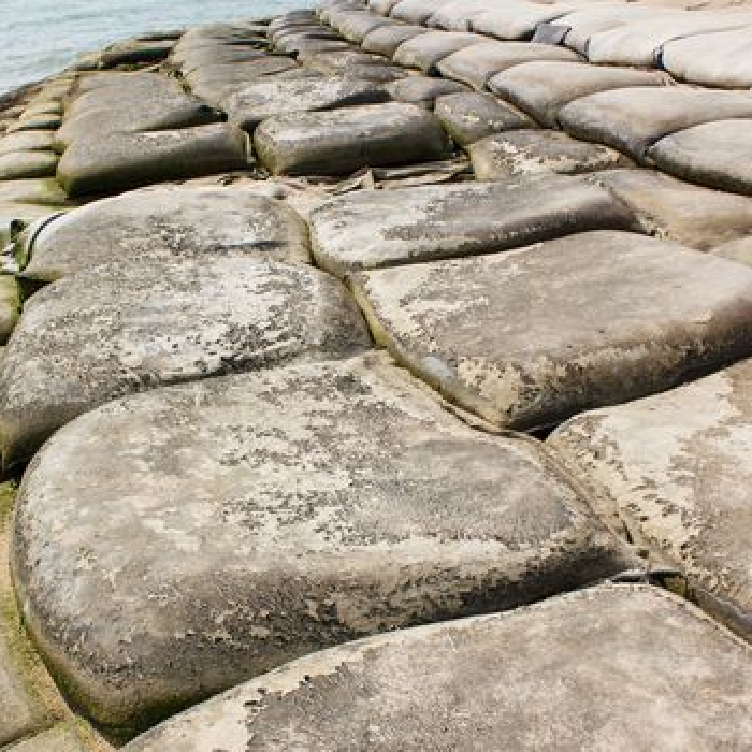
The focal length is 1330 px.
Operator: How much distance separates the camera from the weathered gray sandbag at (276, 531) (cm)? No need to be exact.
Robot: Its depth is about 311cm.
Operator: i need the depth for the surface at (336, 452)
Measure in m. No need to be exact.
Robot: The depth is 3.46m.
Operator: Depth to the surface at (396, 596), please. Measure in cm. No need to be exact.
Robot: Close to 293cm.
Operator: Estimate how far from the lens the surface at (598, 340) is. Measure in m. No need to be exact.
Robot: Its depth is about 3.66m.
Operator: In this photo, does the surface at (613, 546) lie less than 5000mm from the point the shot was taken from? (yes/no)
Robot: Yes.
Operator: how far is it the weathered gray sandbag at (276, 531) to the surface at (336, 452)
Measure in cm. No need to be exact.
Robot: That's roughly 42cm.
